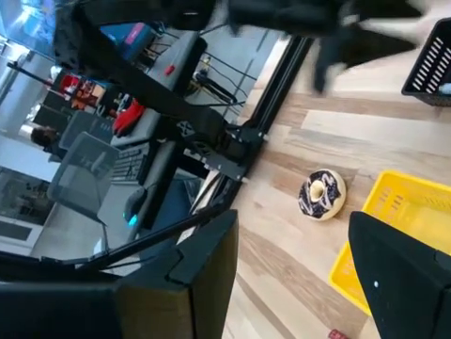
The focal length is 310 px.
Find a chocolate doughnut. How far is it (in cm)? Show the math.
Location: (323, 191)
Endpoints: (308, 216), (336, 173)
Apparent size = sqrt((336 - 308)^2 + (216 - 173)^2) = 51 px
Real size: about 7.8 cm
Depth = focal length * real size / apparent size = 310 * 7.8 / 51 = 47.4 cm
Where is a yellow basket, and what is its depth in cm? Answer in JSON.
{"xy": [427, 208], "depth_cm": 36.8}
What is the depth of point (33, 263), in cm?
51.7
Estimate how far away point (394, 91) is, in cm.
48.1
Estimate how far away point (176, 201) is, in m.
1.471
